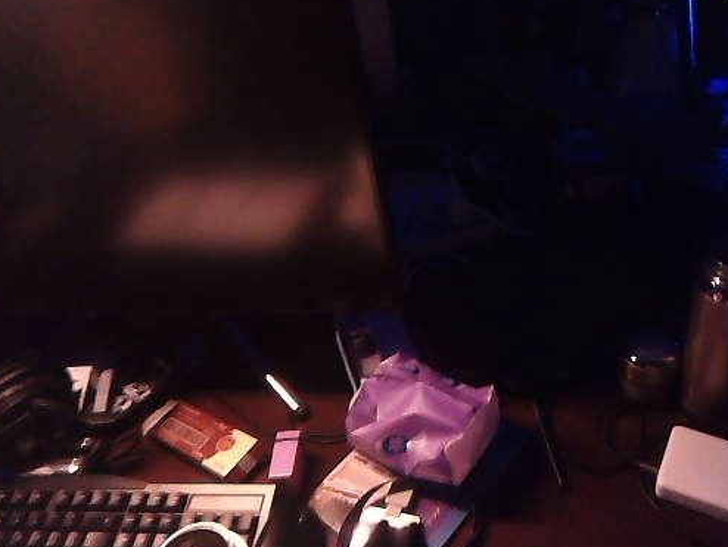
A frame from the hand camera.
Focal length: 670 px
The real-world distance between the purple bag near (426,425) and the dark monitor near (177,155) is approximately 35.2 centimeters.
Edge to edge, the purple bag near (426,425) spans 14.9 centimeters.
